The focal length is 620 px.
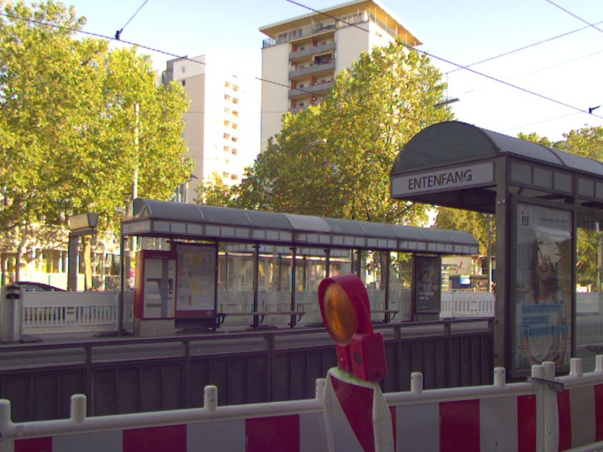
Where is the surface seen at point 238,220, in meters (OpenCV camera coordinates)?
(-1.71, -0.12, 16.46)

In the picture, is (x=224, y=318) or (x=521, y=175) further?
(x=224, y=318)

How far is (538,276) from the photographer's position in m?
6.98

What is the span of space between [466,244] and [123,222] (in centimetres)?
1144

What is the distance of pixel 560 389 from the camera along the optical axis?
284 inches

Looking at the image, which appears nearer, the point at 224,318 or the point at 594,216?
the point at 594,216

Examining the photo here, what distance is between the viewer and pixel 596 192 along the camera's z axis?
7854 millimetres

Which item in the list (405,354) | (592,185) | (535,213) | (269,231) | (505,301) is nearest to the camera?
(405,354)

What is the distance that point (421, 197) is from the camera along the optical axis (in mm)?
8270

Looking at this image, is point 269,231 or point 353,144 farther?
point 353,144

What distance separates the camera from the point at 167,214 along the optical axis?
1352 centimetres

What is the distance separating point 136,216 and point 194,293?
114 inches

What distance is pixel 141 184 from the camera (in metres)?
40.4

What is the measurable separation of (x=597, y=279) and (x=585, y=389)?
133cm

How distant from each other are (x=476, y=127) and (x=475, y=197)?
2.21 meters

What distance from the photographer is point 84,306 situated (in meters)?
14.0

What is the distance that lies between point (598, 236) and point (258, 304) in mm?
10669

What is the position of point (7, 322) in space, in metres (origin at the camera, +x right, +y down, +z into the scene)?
(-6.04, 1.89, 12.26)

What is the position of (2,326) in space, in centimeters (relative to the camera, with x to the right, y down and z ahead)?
(-614, 198, 1223)

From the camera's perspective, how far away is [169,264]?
14555mm

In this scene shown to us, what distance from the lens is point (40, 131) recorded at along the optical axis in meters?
35.7

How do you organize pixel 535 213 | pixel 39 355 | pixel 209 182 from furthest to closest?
1. pixel 209 182
2. pixel 39 355
3. pixel 535 213

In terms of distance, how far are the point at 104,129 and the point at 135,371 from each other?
2546 cm
